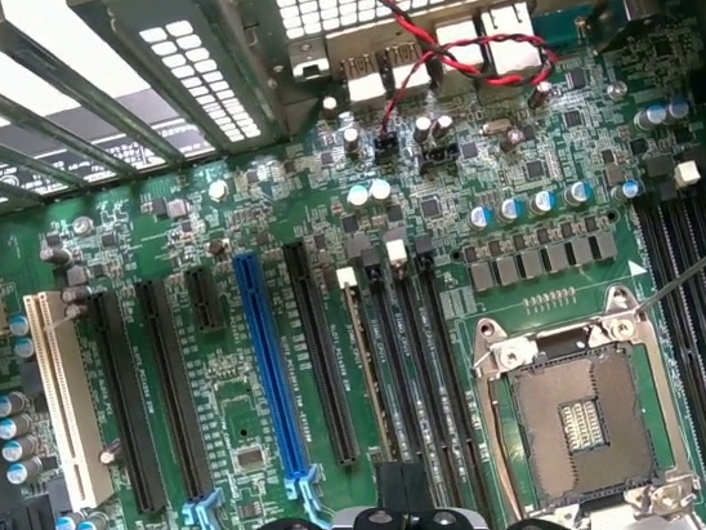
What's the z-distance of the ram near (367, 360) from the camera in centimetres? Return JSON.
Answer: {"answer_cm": 20.5}
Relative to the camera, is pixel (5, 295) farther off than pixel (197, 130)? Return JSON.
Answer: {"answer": true}
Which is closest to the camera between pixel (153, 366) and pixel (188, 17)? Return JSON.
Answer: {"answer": "pixel (188, 17)"}
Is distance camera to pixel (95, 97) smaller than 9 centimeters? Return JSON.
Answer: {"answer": false}
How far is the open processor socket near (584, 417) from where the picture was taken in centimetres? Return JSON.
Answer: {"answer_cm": 20.2}
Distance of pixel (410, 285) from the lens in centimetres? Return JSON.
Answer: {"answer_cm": 20.6}
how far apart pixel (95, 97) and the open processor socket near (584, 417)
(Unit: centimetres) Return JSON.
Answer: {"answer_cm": 20.8}
